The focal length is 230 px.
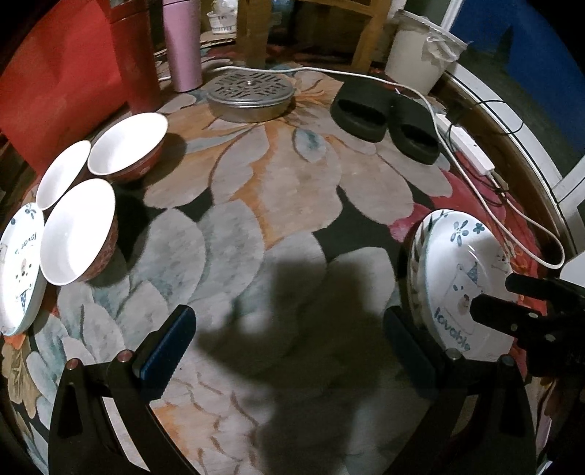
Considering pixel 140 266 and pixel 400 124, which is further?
pixel 400 124

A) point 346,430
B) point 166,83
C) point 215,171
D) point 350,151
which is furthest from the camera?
point 166,83

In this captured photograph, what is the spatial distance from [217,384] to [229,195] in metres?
0.182

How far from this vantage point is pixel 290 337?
17.5cm

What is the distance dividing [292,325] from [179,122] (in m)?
0.318

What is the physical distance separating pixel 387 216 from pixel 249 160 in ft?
0.570

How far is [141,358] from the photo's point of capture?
0.062 m

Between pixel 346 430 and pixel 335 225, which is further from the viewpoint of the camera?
pixel 335 225

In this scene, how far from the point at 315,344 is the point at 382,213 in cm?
16.2

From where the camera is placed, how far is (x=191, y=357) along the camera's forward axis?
6.12 inches

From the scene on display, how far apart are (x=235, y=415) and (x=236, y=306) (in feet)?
0.315

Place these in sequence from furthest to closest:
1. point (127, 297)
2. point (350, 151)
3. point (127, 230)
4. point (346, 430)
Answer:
point (350, 151) → point (127, 230) → point (127, 297) → point (346, 430)

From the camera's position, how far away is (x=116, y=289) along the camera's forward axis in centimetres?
16.5

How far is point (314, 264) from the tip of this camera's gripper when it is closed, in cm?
8.1

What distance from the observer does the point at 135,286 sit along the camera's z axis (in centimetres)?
17.1

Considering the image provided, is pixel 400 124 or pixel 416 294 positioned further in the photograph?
pixel 400 124

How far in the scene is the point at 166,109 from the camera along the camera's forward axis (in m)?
0.288

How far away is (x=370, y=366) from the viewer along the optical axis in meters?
0.171

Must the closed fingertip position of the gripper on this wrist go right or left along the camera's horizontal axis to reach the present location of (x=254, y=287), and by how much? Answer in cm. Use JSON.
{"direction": "left", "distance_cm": 3.2}

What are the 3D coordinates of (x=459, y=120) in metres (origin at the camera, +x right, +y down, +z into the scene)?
(0.390, -0.287, 0.358)

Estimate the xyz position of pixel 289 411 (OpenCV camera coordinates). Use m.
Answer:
(-0.002, 0.137, 0.147)

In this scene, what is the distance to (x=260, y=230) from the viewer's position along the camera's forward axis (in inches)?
8.44

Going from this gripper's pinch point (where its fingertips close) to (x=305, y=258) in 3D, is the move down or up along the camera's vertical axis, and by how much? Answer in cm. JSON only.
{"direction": "up", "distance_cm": 2.1}

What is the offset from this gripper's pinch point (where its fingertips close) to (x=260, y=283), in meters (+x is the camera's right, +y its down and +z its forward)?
(-0.027, 0.000, 0.062)

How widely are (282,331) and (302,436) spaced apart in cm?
9.8

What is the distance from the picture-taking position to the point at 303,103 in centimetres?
33.0

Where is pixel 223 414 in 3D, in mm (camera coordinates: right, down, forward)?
(-56, 138, 138)
